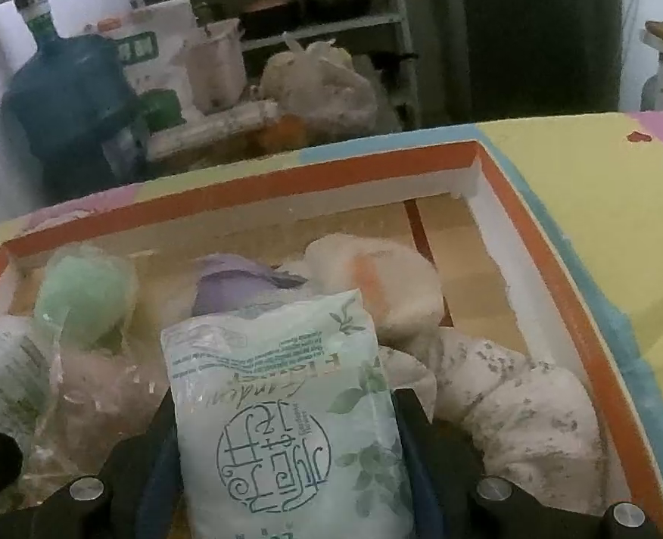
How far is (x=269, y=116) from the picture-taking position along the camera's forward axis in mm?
869

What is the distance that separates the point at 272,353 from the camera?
0.345 ft

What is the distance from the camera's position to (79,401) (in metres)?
0.114

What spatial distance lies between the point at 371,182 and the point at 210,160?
0.729 m

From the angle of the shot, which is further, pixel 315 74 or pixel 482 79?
pixel 482 79

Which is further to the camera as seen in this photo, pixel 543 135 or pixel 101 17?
pixel 101 17

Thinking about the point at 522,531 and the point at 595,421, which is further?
the point at 595,421

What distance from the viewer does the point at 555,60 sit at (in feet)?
5.094

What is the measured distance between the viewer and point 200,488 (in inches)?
3.56

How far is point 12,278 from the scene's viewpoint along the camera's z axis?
9.93 inches

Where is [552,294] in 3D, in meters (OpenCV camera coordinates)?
(0.080, 0.009, 0.155)

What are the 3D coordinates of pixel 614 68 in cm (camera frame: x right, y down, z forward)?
(121.6, -84.6, 158.1)

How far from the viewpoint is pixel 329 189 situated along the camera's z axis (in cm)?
24.0

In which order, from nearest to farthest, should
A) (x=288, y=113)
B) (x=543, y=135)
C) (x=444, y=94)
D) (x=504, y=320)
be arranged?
(x=504, y=320) → (x=543, y=135) → (x=288, y=113) → (x=444, y=94)

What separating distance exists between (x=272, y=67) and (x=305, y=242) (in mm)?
978

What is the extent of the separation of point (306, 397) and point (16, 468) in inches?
4.17

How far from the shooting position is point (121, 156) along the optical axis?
2.835ft

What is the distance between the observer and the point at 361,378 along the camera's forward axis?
103 millimetres

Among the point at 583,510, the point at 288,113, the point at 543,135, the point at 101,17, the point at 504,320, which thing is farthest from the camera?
the point at 101,17

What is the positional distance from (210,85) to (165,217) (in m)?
1.136

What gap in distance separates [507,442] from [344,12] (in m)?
1.859

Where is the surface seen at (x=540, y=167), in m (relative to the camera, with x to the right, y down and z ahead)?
(0.127, -0.062, 0.259)

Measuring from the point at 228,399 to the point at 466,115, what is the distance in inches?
73.23
